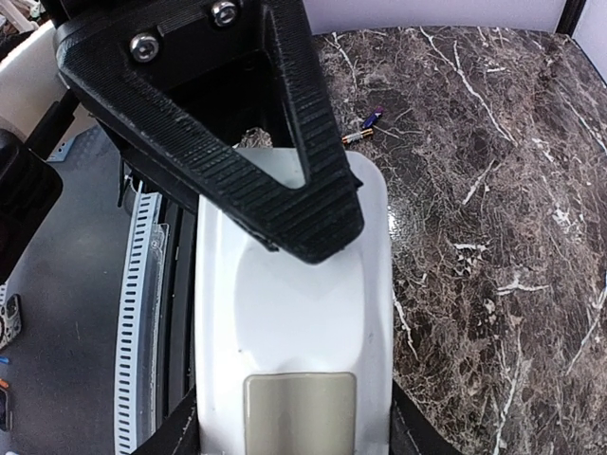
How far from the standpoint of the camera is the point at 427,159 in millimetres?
382

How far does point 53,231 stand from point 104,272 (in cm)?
17.6

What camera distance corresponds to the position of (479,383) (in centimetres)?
27.4

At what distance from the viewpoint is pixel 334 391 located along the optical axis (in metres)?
0.064

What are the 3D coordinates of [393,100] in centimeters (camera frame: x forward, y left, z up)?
(42.9, -14.2, 18.5)

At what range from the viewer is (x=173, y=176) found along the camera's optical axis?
3.87 inches

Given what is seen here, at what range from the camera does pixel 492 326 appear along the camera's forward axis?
293 mm

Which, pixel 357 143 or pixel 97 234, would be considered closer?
pixel 357 143

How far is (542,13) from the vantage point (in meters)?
0.441

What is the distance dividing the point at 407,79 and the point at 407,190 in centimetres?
19.7

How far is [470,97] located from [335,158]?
0.458 meters

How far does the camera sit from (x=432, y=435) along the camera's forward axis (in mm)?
64

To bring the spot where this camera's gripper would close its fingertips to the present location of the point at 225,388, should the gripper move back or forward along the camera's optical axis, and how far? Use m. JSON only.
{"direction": "back", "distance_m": 0.027}

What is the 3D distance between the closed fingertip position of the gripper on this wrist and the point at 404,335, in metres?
0.254

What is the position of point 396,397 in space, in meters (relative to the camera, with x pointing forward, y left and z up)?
(0.078, -0.028, -0.047)

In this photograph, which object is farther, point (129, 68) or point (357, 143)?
point (357, 143)

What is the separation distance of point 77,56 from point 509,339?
1.295 feet

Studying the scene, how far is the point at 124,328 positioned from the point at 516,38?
2.656 feet

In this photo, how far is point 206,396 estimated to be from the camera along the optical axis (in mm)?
68

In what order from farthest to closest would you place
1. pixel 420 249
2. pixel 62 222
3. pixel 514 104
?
pixel 62 222
pixel 514 104
pixel 420 249

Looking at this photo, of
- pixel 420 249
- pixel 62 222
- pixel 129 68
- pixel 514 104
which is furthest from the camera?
pixel 62 222

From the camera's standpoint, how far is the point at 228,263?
72 mm

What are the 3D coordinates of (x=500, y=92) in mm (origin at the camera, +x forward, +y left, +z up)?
(400, -315, 208)

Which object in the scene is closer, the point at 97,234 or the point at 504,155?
the point at 504,155

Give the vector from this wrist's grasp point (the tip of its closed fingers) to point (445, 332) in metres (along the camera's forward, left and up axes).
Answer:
(0.210, -0.157, -0.057)

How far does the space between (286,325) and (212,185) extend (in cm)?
3.3

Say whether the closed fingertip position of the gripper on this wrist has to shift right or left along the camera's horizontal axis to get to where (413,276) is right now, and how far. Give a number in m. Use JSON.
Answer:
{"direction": "right", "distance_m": 0.129}
